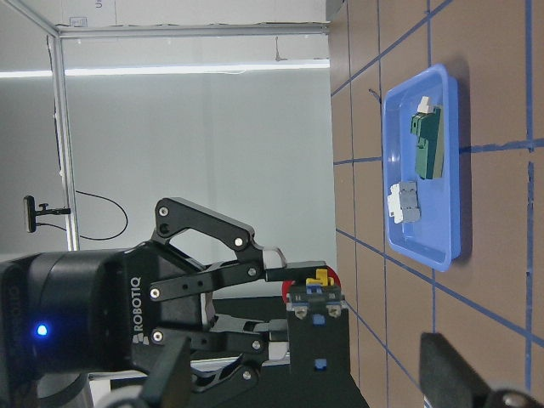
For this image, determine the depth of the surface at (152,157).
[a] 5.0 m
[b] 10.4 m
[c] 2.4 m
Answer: c
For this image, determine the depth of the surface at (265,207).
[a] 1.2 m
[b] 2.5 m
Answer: b
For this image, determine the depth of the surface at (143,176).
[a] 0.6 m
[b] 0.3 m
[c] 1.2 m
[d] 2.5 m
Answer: d
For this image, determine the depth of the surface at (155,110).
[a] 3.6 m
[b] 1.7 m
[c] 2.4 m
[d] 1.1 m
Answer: c
